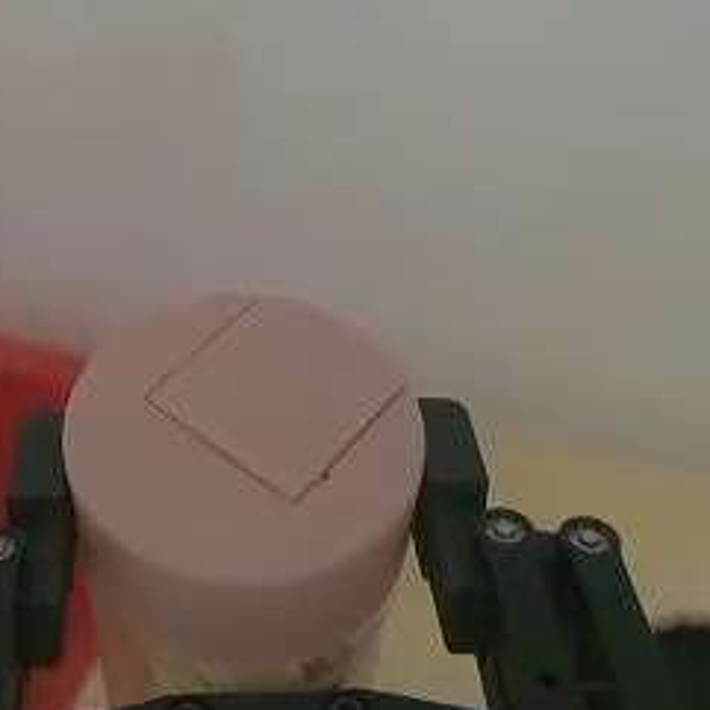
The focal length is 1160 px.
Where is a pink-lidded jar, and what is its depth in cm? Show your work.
Location: (245, 440)
Opposite edges: (79, 508), (419, 480)
Span in the image = √((419 − 79)² + (508 − 480)²) = 341 px
Physical span ≈ 4.3 cm
Distance from the camera = focal length × physical span / span in the image = 1160 × 4.3 / 341 = 14.6 cm
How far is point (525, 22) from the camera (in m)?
0.31
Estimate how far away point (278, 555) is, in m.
0.14
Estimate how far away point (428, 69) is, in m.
0.33
